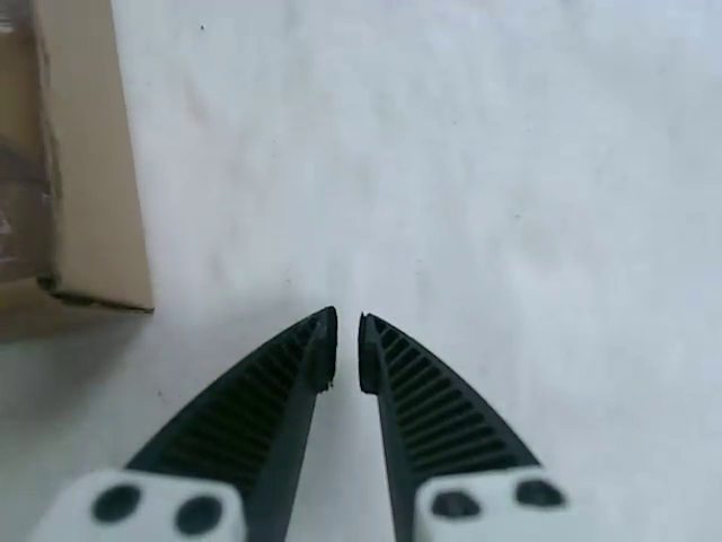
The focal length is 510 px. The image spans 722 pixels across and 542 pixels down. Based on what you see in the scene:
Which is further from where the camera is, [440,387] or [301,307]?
[301,307]

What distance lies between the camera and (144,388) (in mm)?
172

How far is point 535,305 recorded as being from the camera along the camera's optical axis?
187 millimetres

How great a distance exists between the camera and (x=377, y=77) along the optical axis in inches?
7.70

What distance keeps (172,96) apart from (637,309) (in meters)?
0.190

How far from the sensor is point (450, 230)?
0.621 ft

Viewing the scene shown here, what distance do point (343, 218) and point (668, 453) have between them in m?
0.144

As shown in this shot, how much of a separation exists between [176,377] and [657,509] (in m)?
0.174

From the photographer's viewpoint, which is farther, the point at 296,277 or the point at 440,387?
the point at 296,277

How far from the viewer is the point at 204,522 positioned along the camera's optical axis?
72mm

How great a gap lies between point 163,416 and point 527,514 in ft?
0.439

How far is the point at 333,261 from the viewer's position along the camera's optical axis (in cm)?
18.4

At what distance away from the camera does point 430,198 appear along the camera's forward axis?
191 mm

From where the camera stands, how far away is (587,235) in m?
0.193

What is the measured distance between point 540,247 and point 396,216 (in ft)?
0.182

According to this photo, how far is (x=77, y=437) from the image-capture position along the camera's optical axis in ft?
0.553

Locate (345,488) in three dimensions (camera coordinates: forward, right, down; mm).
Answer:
(171, -9, 72)

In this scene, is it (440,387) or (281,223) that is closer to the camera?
(440,387)

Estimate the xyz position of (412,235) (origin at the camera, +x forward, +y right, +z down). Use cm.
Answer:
(18.8, 1.5, -1.3)

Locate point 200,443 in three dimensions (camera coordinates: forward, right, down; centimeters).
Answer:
(9.0, -3.0, 3.0)

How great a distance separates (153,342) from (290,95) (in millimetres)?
102
